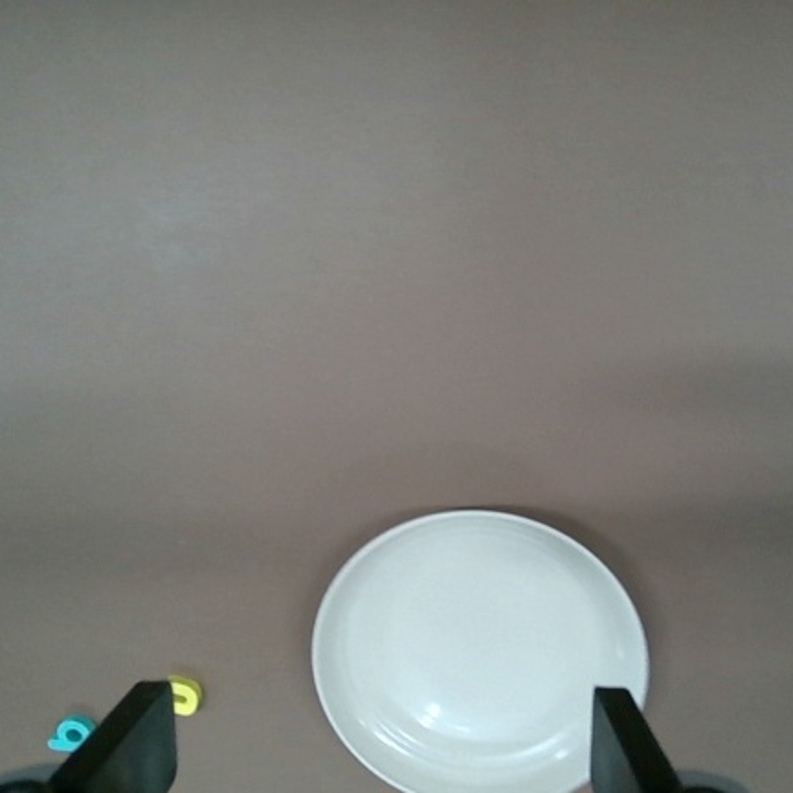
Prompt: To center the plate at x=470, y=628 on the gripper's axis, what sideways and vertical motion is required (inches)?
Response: Right 1.4 inches, down 3.4 inches

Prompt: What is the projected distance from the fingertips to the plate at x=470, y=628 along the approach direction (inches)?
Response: Approximately 10.5 inches

